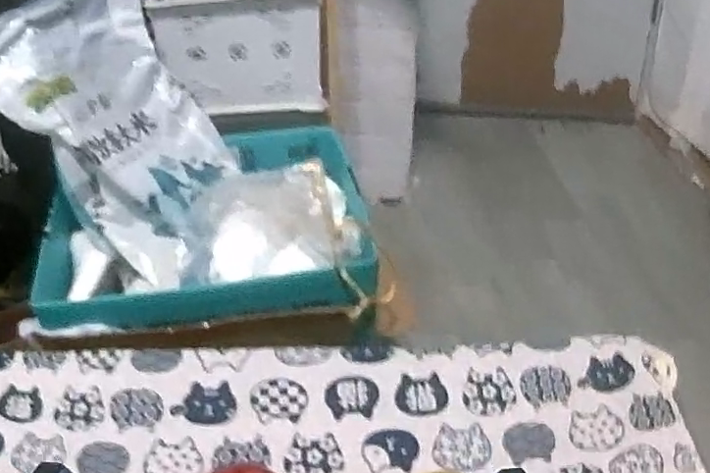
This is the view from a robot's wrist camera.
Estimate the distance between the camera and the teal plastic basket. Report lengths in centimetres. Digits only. 58.3
